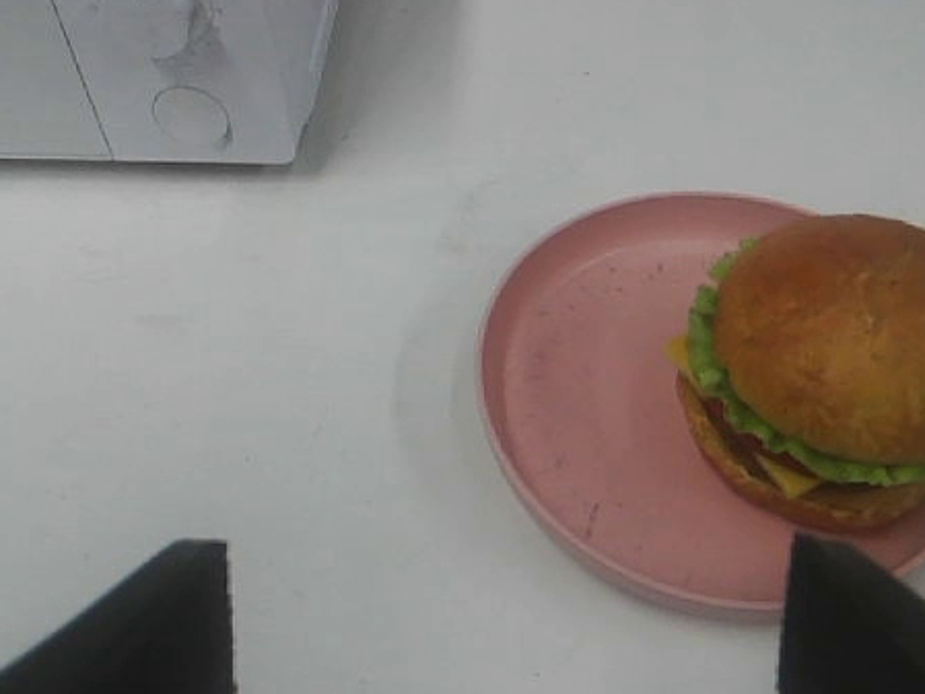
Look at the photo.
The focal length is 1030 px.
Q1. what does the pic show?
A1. A gripper's view of a burger on a pink plate on a white surface, with part of a grey boxy object at the top left.

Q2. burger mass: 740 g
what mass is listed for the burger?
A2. The burger's mass is listed as 740 g.

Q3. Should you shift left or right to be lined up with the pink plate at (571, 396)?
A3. Right.

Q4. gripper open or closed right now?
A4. Open, fingers wide apart

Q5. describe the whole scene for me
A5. A burger with lettuce and cheese sits toward the right side of a round pink plate on a white surface. A silver-grey boxy object with a circular mark on it is at the top left. Two dark gripper fingers show at the bottom corners.

